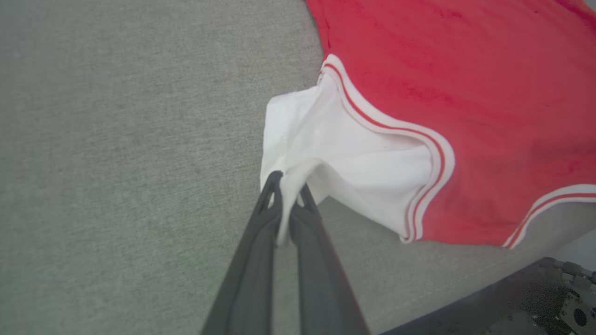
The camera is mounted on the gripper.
Q: distance between the spot at pixel (425,188) and the white sleeve at pixel (344,153)? Report lengths in meters.
Answer: About 0.059 metres, straight-line.
Depth reading at the white sleeve at pixel (344,153)? Report lengths in meters.
Answer: Around 0.158 metres.
Work out how far the spot at pixel (222,202) is from the camera's viewpoint. Report lengths in meters.
Answer: Its depth is about 0.141 metres.
distance camera the spot at pixel (534,194)
Report lengths in meters.
Answer: 0.169 metres.
Could you tell me how far apart the spot at pixel (346,150) and the spot at pixel (438,144) really are? Report lengths in meters.
Answer: 0.066 metres or so.
Is distance camera to the spot at pixel (245,55) smaller than 0.12 metres? Reply YES or NO.
Answer: NO
